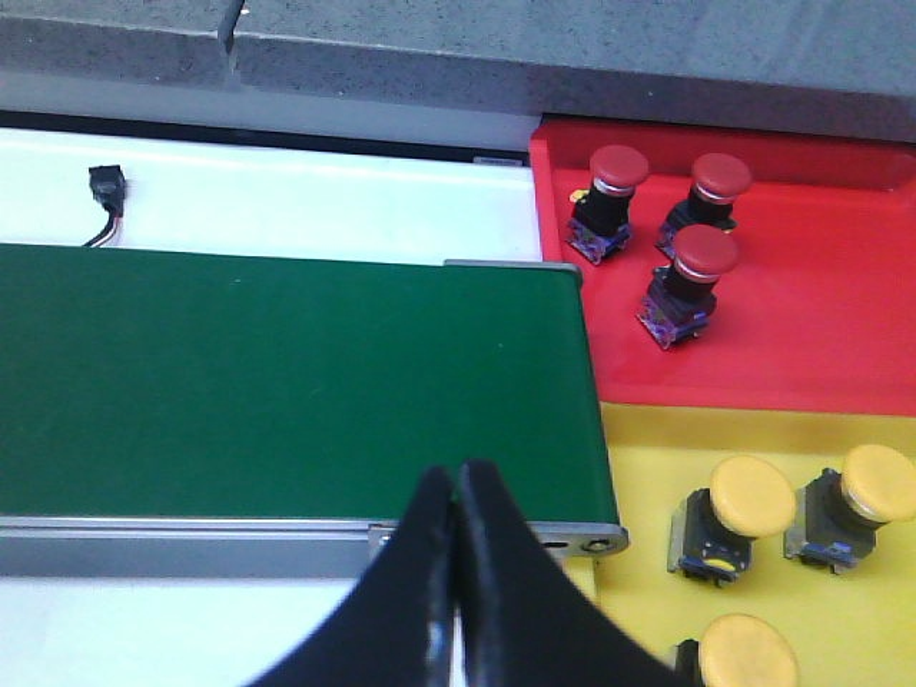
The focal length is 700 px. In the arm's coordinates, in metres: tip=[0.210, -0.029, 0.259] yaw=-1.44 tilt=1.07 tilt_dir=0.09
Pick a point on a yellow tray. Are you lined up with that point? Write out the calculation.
Yellow tray: pixel (848, 623)
Where the gripper would land if it went straight down: below the image
Offset right in the image ≈ 0.206 m
Offset up in the image ≈ 0.065 m
Image right, in the arm's axes = (cos(yaw), sin(yaw)) = (cos(-1.44), sin(-1.44)) = (0.130, -0.991)
Image up, in the arm's axes = (-sin(yaw), cos(yaw)) = (0.991, 0.130)
Move = offset right × image right + offset up × image up = 0.206 × (0.130, -0.991) + 0.065 × (0.991, 0.130) = (0.091, -0.196) m
Goal = tip + move = (0.210, -0.029) + (0.091, -0.196) = (0.301, -0.225) m
Distance to move = √(0.091² + (-0.196)²) = 0.216 m
Lined up (within 0.02 m)? 0.216 ≥ 0.02, so no
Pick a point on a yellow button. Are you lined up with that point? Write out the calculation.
Yellow button: pixel (752, 494)
Where the gripper would land if it went straight down: below the image
Offset right in the image ≈ 0.136 m
Offset up in the image ≈ 0.093 m
Image right, in the arm's axes = (cos(yaw), sin(yaw)) = (cos(-1.44), sin(-1.44)) = (0.130, -0.991)
Image up, in the arm's axes = (-sin(yaw), cos(yaw)) = (0.991, 0.130)
Move = offset right × image right + offset up × image up = 0.136 × (0.130, -0.991) + 0.093 × (0.991, 0.130) = (0.110, -0.123) m
Goal = tip + move = (0.210, -0.029) + (0.110, -0.123) = (0.320, -0.152) m
Distance to move = √(0.110² + (-0.123)²) = 0.165 m
Lined up (within 0.02 m)? 0.165 ≥ 0.02, so no
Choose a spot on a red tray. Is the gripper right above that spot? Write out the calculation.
Red tray: pixel (812, 329)
Where the gripper would land if it went straight down: below the image
Offset right in the image ≈ 0.249 m
Offset up in the image ≈ 0.252 m
Image right, in the arm's axes = (cos(yaw), sin(yaw)) = (cos(-1.44), sin(-1.44)) = (0.130, -0.991)
Image up, in the arm's axes = (-sin(yaw), cos(yaw)) = (0.991, 0.130)
Move = offset right × image right + offset up × image up = 0.249 × (0.130, -0.991) + 0.252 × (0.991, 0.130) = (0.282, -0.214) m
Goal = tip + move = (0.210, -0.029) + (0.282, -0.214) = (0.492, -0.243) m
Distance to move = √(0.282² + (-0.214)²) = 0.354 m
Lined up (within 0.02 m)? 0.354 ≥ 0.02, so no
